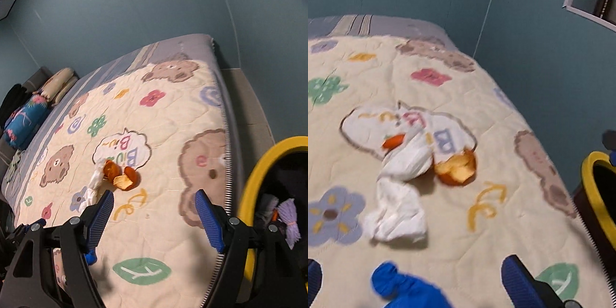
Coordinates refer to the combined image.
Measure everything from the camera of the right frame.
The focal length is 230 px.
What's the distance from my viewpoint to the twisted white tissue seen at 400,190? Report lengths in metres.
About 0.211 m.
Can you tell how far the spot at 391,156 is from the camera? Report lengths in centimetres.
About 23.7 cm.
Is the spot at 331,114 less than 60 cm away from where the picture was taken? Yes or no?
Yes.
